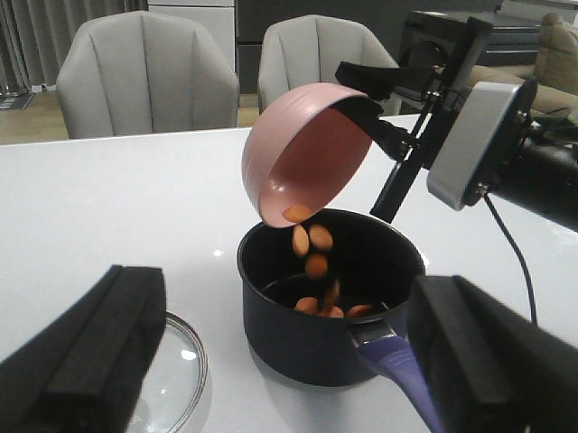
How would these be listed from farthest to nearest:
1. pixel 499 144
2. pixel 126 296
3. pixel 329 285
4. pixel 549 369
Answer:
pixel 329 285, pixel 499 144, pixel 126 296, pixel 549 369

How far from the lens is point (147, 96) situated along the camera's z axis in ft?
4.00

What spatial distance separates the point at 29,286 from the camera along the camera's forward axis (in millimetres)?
475

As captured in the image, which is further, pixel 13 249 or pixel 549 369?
pixel 13 249

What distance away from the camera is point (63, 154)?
0.76 metres

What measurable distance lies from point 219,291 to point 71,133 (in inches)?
31.94

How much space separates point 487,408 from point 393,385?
339mm

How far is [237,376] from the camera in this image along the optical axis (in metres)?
0.39

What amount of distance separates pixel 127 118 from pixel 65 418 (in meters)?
1.23

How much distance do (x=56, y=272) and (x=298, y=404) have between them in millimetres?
309

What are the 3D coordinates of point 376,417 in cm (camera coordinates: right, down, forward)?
(6.9, 17.8, 36.0)

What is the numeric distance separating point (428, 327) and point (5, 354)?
0.43 m

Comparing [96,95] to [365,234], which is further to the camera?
[96,95]

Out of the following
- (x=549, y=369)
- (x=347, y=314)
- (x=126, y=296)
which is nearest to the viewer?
(x=549, y=369)

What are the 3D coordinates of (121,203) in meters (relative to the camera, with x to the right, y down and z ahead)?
(-0.240, 0.010, 0.633)

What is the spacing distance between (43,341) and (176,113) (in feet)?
4.02

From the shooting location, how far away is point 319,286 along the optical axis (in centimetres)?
48.8

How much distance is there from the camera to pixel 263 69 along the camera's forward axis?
1224 mm

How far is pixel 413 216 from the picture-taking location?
628 mm

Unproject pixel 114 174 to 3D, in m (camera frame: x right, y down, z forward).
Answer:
(-0.279, -0.035, 0.708)

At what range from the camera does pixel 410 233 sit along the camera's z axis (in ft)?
1.93

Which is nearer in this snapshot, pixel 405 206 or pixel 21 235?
pixel 21 235

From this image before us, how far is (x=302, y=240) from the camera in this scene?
0.43 meters
